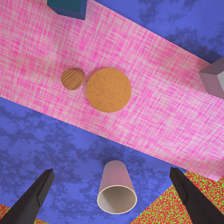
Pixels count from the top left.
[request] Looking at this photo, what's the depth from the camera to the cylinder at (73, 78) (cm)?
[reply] 24.7
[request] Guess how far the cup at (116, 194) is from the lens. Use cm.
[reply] 34.5
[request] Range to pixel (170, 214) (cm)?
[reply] 162.5
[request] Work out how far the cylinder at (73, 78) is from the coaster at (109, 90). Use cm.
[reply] 8.0
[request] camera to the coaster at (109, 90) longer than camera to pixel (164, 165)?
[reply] no
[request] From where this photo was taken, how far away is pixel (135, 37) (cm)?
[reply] 27.0
